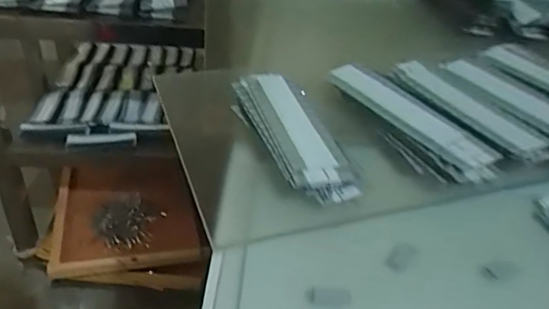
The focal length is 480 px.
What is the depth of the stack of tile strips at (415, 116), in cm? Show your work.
Endpoints: (332, 70), (494, 178)
True span ~ 15.0 cm
Apparent span = sqrt((494 - 332)**2 + (178 - 70)**2) = 195 px
Depth = focal length * true span / apparent span = 480 * 15.0 / 195 = 36.9 cm
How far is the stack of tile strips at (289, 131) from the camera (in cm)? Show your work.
Endpoints: (248, 75), (345, 201)
True span ~ 11.4 cm
Apparent span = sqrt((345 - 248)**2 + (201 - 75)**2) = 159 px
Depth = focal length * true span / apparent span = 480 * 11.4 / 159 = 34.4 cm
